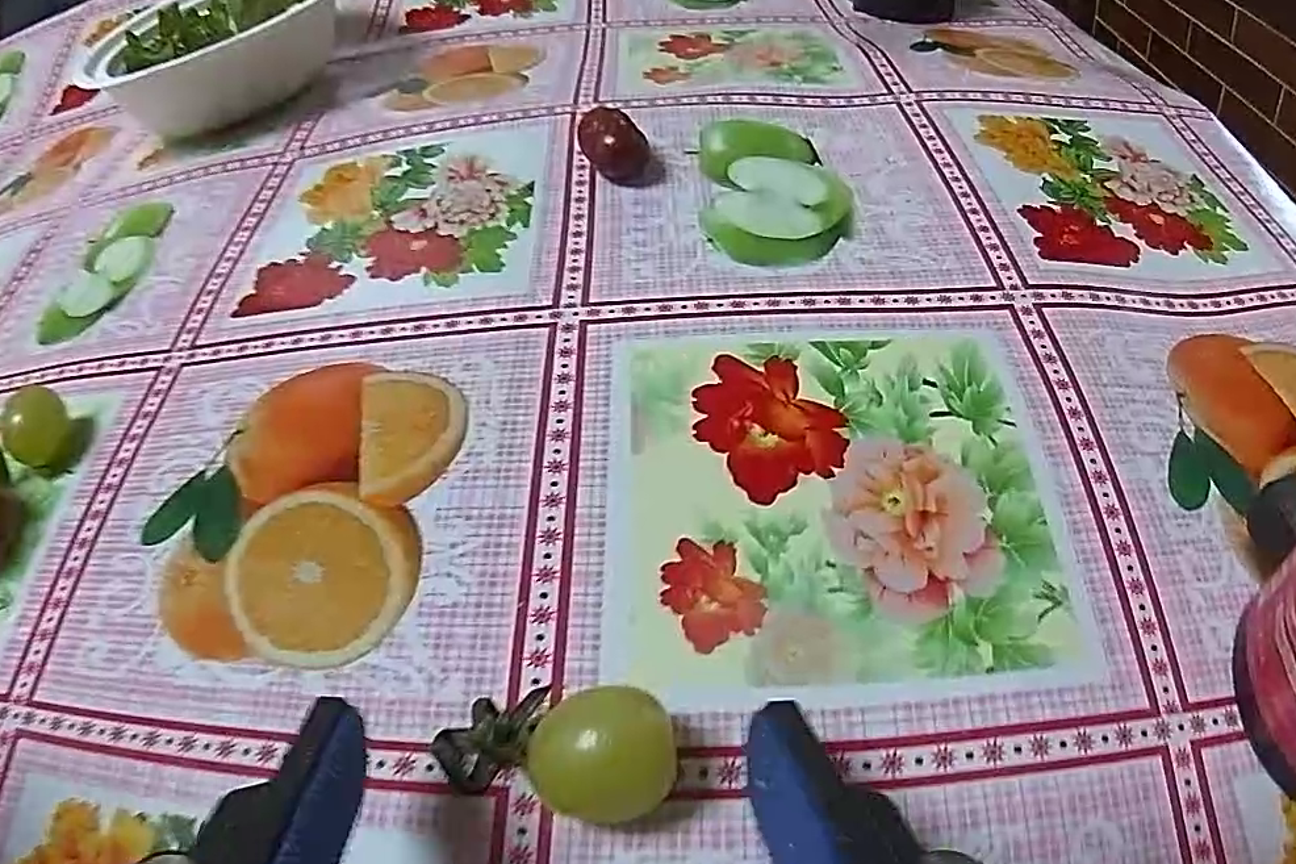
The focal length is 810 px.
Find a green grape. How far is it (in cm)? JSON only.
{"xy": [600, 760], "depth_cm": 11.8}
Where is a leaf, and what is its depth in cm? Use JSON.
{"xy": [220, 517], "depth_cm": 18.3}
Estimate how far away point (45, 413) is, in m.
0.200
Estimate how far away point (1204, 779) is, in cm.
10.7
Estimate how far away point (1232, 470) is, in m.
0.144
